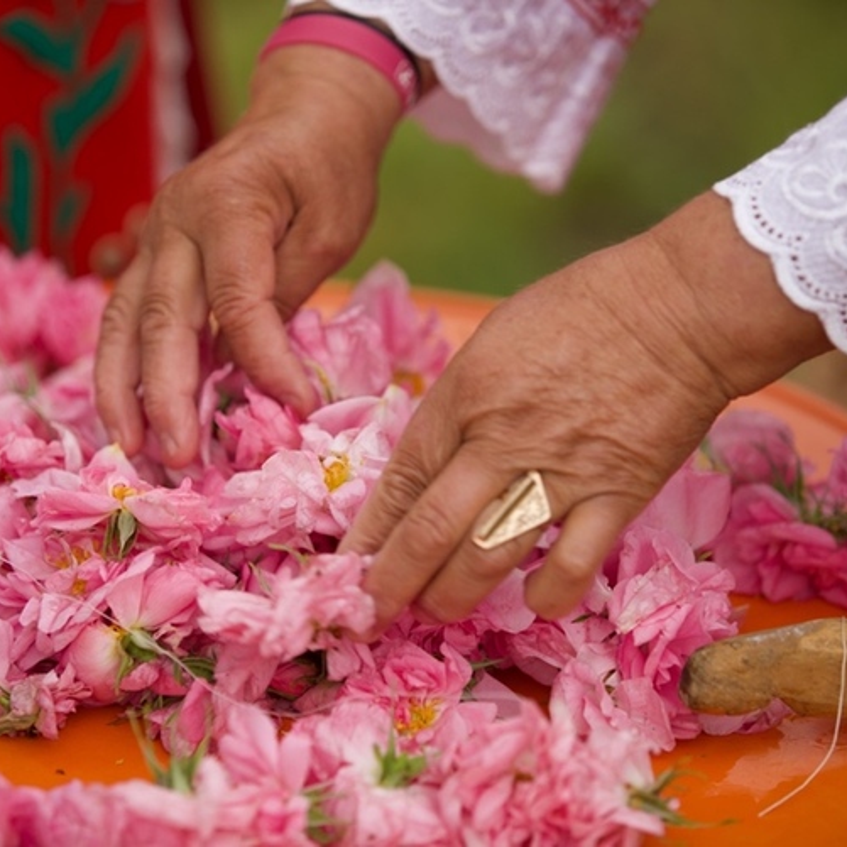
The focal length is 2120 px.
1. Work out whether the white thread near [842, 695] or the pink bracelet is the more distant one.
The pink bracelet, I'd say.
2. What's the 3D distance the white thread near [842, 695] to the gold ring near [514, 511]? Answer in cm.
approx 12.6 cm
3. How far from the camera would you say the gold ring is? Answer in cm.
Roughly 68.1 cm.
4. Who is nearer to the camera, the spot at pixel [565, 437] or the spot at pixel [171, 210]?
The spot at pixel [565, 437], I think.
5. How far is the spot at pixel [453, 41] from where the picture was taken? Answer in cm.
The spot at pixel [453, 41] sits about 91.6 cm away.
